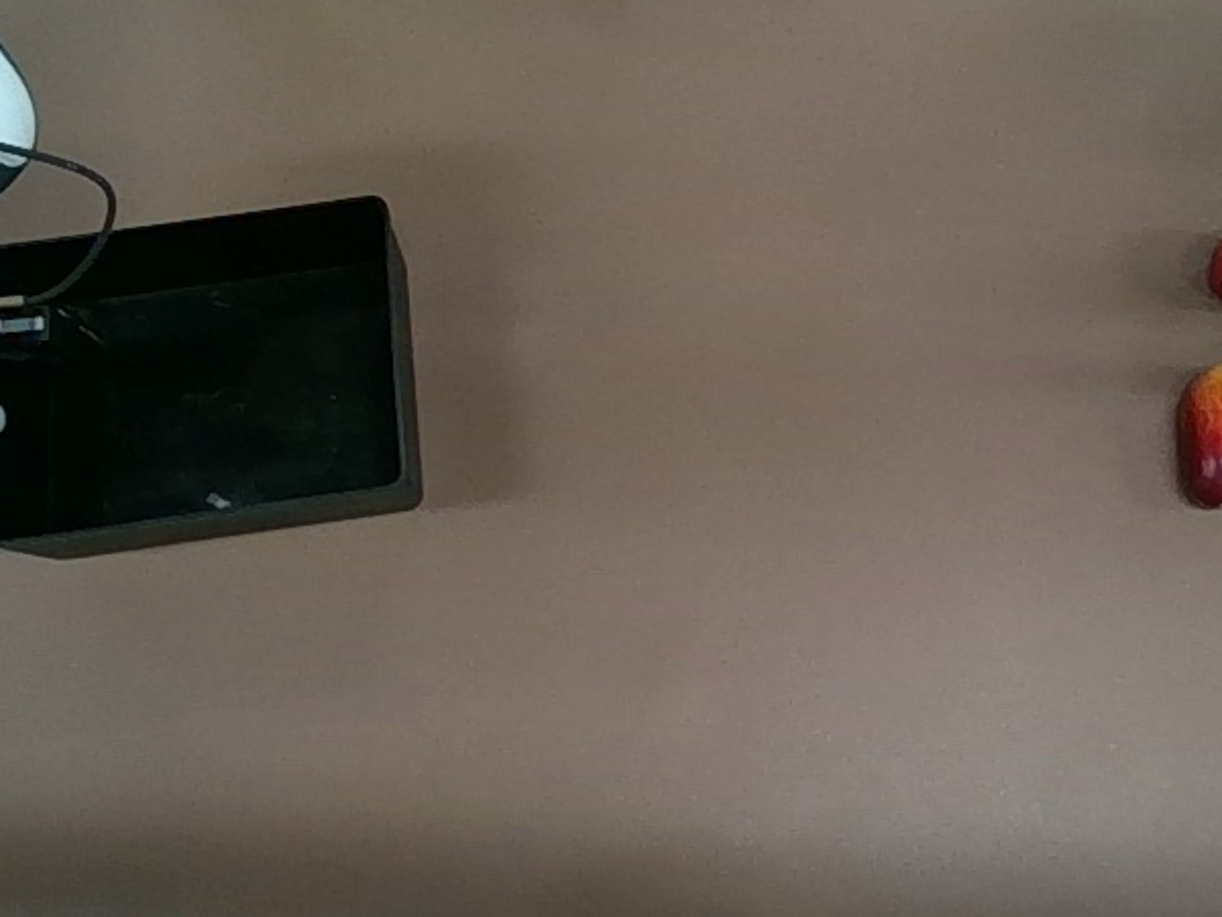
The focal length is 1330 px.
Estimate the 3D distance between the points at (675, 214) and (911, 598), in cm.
38.6
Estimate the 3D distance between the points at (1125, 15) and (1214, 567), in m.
0.513
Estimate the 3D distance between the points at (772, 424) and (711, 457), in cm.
5.8
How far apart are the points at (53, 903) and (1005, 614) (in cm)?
74.8
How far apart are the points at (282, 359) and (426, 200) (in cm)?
18.6
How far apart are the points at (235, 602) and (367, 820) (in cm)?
20.3
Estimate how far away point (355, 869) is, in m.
0.987
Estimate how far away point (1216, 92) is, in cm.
120.2
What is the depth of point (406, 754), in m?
1.015
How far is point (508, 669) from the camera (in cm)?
103.6
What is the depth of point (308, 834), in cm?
99.6
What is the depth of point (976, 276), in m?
1.142
